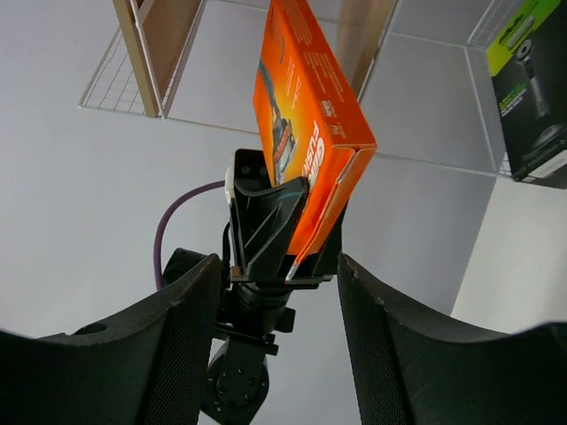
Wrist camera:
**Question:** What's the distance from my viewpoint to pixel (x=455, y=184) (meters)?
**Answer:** Somewhere near 0.510 meters.

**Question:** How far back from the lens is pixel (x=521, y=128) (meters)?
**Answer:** Roughly 0.330 meters from the viewpoint.

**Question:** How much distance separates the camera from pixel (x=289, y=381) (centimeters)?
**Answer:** Roughly 62.6 centimeters from the viewpoint.

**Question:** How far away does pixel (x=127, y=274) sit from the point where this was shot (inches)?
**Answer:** About 22.1 inches.

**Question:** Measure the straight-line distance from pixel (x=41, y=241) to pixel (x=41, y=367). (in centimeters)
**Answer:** Looks like 62.0 centimeters.

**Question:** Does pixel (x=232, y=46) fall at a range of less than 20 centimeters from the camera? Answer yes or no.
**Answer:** No.

